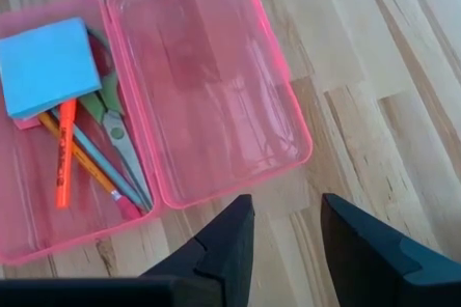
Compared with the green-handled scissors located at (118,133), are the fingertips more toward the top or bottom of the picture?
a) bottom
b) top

a) bottom

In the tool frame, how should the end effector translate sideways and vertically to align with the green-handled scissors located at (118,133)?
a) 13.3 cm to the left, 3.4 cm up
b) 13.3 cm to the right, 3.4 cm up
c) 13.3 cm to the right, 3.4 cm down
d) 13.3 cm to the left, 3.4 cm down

d) 13.3 cm to the left, 3.4 cm down

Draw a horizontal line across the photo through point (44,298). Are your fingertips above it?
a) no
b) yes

b) yes

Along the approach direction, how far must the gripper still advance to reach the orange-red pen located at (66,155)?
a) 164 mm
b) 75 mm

a) 164 mm

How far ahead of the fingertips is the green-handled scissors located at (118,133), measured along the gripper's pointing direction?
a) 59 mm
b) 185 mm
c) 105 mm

b) 185 mm

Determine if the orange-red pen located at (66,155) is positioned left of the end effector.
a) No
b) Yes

b) Yes

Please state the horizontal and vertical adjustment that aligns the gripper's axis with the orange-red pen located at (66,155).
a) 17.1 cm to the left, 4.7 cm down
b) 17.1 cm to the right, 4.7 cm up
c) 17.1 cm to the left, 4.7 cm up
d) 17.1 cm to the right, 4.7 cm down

a) 17.1 cm to the left, 4.7 cm down

